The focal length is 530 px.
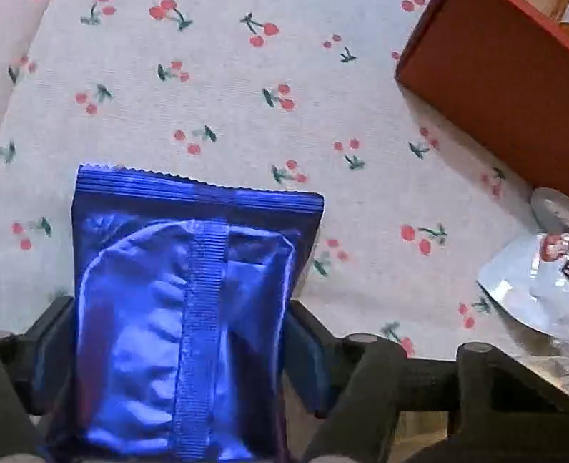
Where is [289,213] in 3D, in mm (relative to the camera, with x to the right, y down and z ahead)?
(1, -5, 140)

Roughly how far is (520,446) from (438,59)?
0.150 m

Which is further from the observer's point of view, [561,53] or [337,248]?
[337,248]

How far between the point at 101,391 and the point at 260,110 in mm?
113

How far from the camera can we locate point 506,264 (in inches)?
7.52

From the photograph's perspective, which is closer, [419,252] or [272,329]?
[272,329]

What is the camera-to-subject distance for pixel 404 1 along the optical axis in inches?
8.60

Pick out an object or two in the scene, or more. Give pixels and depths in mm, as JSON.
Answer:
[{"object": "red box", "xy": [550, 90], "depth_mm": 158}, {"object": "blue packet", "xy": [188, 320], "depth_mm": 127}]

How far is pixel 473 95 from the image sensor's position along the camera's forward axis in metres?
0.185

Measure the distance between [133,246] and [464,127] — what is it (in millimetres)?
139

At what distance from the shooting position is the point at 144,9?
19.2 centimetres

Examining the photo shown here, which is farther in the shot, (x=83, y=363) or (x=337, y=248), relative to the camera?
(x=337, y=248)

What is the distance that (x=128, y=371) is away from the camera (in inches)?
4.76

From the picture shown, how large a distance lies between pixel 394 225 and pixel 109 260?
103mm

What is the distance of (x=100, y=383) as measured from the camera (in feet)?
0.391

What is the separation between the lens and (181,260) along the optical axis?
130mm

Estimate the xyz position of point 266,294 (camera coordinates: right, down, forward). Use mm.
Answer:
(-4, 16, 134)

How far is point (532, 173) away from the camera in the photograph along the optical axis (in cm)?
19.7
